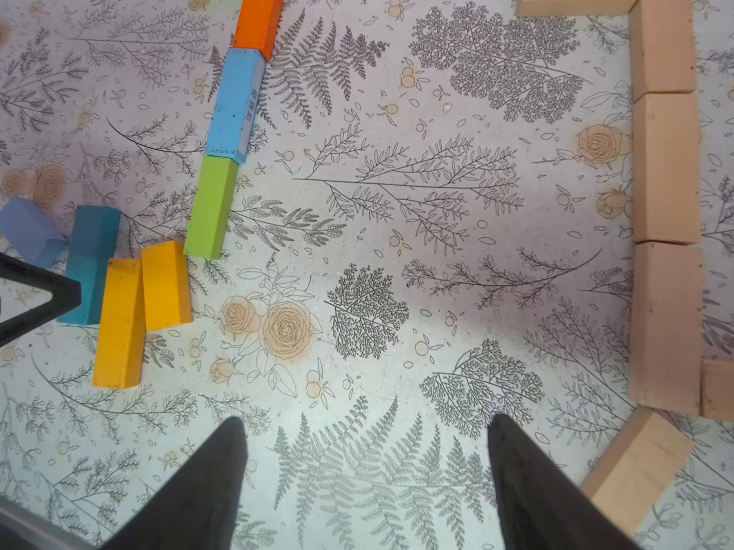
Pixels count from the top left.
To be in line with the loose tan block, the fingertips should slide 15.1 centimetres to the right.
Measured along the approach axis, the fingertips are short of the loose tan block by 5.7 centimetres.
